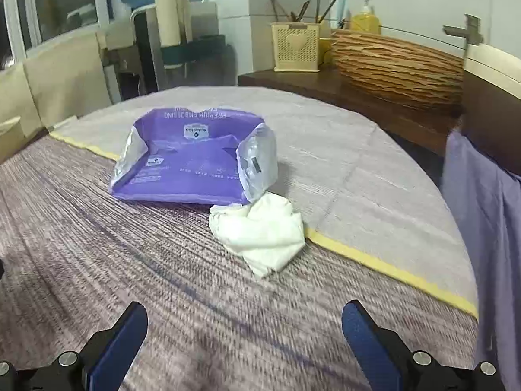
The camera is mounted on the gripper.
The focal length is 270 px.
If objects in the photo were listed from top to bottom, which of the purple wrapper at (192, 163) or the crumpled white tissue at (261, 236) would come later?
the crumpled white tissue
Cropping in from just one edge, from which edge, bottom or top, would the purple wrapper at (192, 163) survive longer than the crumpled white tissue at (261, 236)?
bottom
